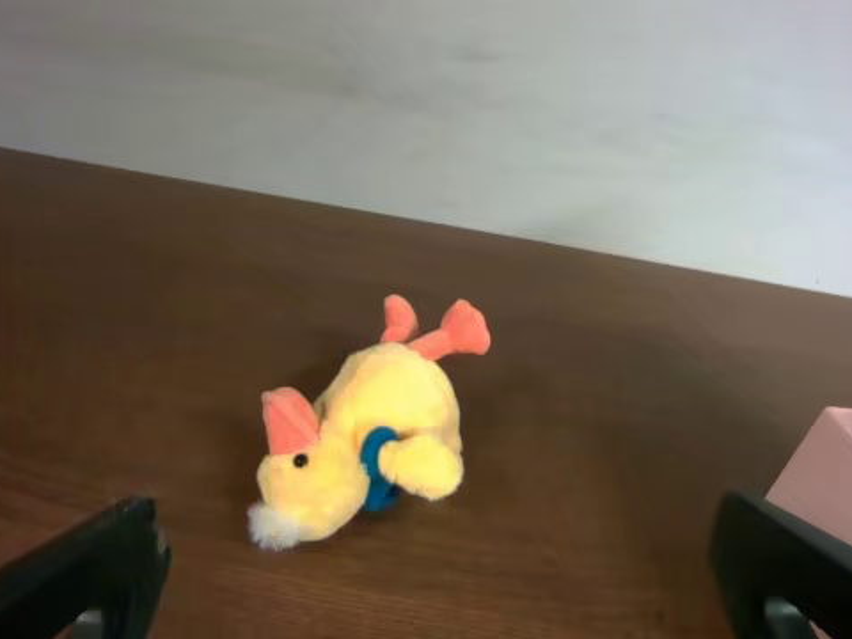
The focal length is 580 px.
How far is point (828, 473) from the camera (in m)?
0.240
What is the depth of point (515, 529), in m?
0.294
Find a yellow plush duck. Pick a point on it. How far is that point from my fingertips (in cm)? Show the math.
Where the fingertips would meet: pixel (439, 525), depth ≈ 9.5 cm
Yellow plush duck: pixel (364, 444), depth ≈ 26.9 cm
Ahead = object depth - fingertip depth = 26.9 - 9.5 = 17.4 cm
Right of the fingertips ≈ -3.6 cm
Down from the fingertips ≈ 2.4 cm
Distance = √(ahead² + right² + down²) = √(17.4² + (-3.6)² + 2.4²) = 17.9 cm
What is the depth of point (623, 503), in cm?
32.1
